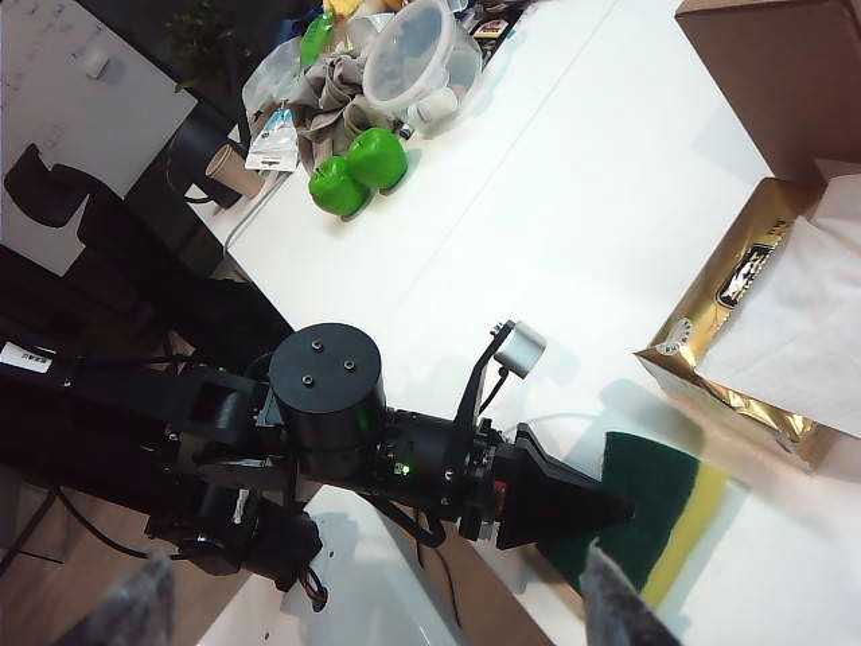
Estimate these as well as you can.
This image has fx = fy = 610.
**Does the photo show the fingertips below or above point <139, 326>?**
Below.

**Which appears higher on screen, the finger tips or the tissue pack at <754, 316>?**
The tissue pack at <754, 316>.

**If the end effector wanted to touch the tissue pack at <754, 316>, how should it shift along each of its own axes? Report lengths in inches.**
right by 6.6, down by 3.2, forward by 8.4

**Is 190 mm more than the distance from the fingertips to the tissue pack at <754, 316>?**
No.

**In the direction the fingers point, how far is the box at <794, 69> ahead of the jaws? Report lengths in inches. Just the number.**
9.5

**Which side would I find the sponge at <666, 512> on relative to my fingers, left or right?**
right

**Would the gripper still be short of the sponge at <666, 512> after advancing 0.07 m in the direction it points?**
Yes.

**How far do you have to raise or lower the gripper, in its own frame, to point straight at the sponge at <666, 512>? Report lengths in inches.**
down by 7.4

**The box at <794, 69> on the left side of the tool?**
No.

